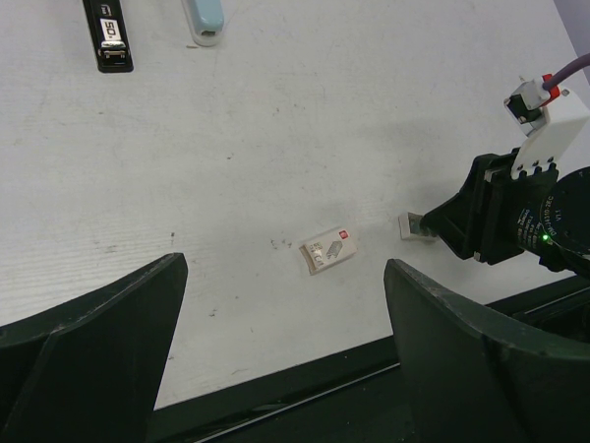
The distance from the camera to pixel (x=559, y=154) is 12.7 inches.
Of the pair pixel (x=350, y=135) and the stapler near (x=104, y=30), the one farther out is pixel (x=350, y=135).
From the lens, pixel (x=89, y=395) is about 3.3 inches away.
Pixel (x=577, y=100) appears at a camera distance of 12.0 inches.
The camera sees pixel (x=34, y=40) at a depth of 13.9 inches.
